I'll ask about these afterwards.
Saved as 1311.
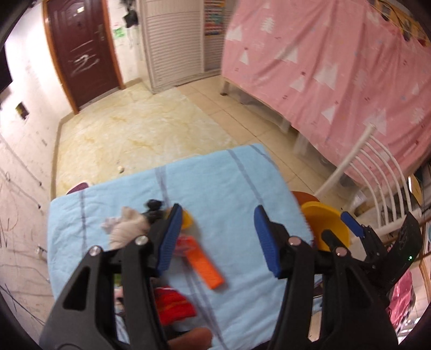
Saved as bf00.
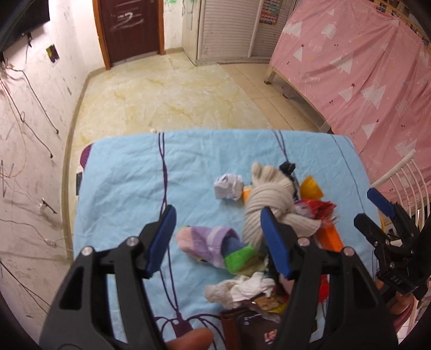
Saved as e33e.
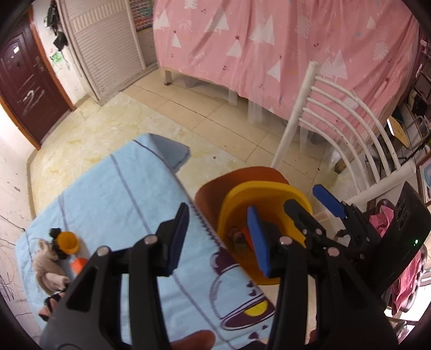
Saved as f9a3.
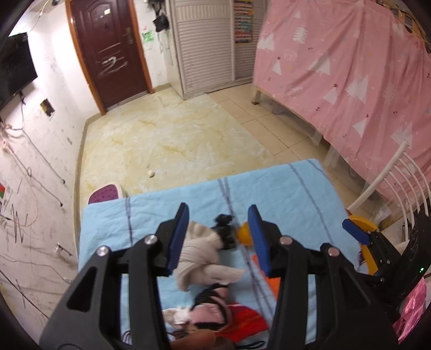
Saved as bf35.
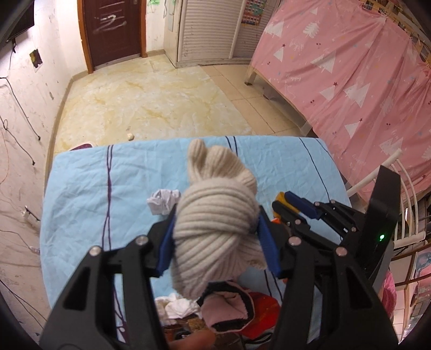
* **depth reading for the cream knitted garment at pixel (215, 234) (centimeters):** 9.0
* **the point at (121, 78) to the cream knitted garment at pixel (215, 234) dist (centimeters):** 214.9
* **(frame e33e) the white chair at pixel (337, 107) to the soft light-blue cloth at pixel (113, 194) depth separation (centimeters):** 56.1
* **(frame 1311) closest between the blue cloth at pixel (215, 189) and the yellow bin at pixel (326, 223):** blue cloth
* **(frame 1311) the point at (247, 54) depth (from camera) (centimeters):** 126.8
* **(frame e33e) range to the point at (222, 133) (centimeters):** 129.3
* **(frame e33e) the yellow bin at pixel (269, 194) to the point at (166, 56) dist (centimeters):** 161.4
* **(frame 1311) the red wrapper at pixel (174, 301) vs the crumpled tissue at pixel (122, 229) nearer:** red wrapper
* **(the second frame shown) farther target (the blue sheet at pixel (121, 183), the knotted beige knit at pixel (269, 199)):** blue sheet
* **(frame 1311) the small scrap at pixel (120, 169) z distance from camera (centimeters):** 123.3
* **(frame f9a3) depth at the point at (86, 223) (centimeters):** 27.6
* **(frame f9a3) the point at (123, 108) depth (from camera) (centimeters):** 203.8
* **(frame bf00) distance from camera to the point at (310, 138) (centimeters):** 30.4
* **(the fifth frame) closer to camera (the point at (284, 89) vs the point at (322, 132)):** point at (322, 132)
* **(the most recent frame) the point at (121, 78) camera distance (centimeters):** 150.6
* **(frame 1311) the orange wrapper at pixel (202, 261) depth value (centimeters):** 22.2
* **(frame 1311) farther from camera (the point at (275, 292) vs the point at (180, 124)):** point at (180, 124)
